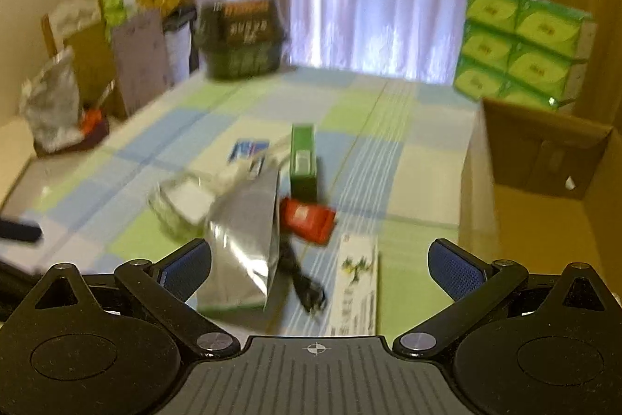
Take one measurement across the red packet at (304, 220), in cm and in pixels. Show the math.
True size ≈ 4.0 cm
Edges: (300, 236), (310, 203)
Apparent size = √((310 − 300)² + (236 − 203)²) = 34 px
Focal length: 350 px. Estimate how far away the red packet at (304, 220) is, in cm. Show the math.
Depth = focal length × true size / apparent size = 350 × 4.0 / 34 = 41.2 cm
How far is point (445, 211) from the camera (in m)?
0.422
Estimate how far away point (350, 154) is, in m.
0.527
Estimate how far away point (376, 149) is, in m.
0.537
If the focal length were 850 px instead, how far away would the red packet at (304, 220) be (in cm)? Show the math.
Depth = focal length × true size / apparent size = 850 × 4.0 / 34 = 100.0 cm
